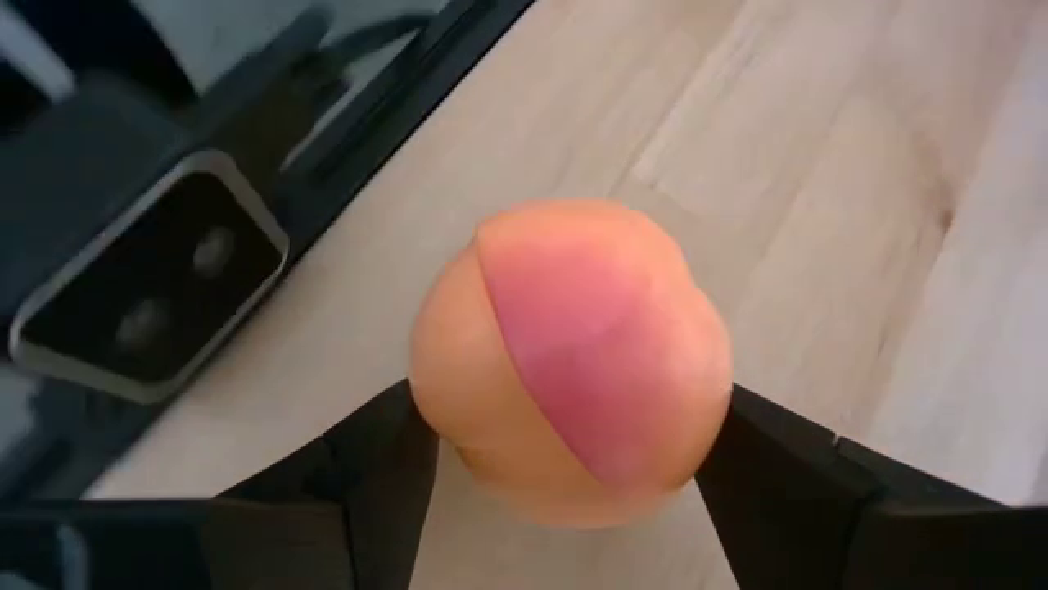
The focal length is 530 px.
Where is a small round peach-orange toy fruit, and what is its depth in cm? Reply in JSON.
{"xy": [573, 346], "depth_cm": 7.3}
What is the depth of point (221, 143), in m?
0.098
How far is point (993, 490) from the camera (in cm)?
13.8
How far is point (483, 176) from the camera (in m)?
0.145
